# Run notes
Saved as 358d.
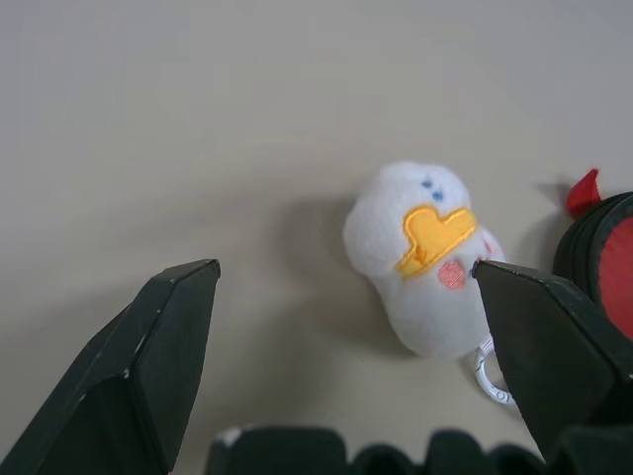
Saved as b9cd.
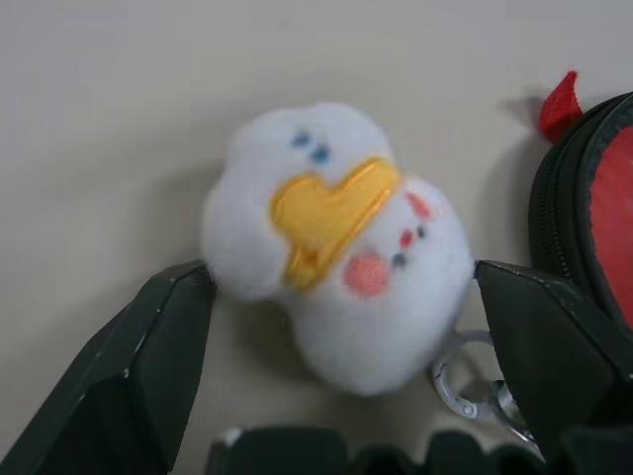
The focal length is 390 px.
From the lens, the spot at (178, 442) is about 7.2 centimetres away.
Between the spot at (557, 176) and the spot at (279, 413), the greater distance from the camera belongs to the spot at (557, 176).
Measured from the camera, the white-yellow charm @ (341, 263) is 8.5 centimetres away.
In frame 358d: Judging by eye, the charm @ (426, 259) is 12.8 centimetres from the camera.
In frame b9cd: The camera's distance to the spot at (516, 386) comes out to 8.3 centimetres.
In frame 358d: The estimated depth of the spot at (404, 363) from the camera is 14.2 centimetres.
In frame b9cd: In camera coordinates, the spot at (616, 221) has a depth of 13.4 centimetres.
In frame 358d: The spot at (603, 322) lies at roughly 6.7 centimetres from the camera.
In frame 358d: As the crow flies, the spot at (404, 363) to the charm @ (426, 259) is 4.1 centimetres.
